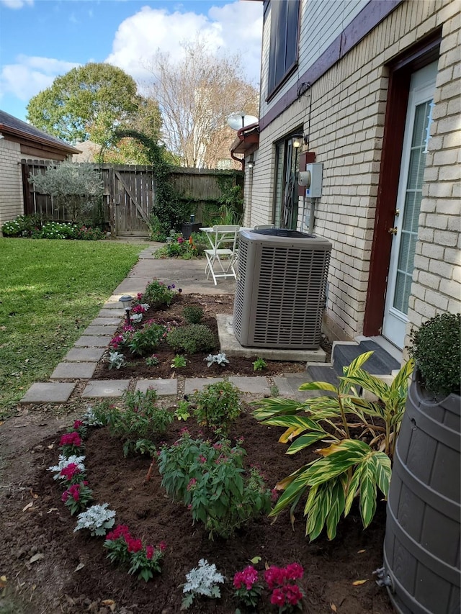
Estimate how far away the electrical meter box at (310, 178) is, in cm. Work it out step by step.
Endpoints: (311, 163), (310, 198)
Actual size ≈ 38.3 cm
Size in pixels = √((311 - 310)² + (198 - 163)²) = 35 px
Focal length ≈ 450 px
Depth = focal length × actual size / size in pixels = 450 × 38.3 / 35 = 492.4 cm
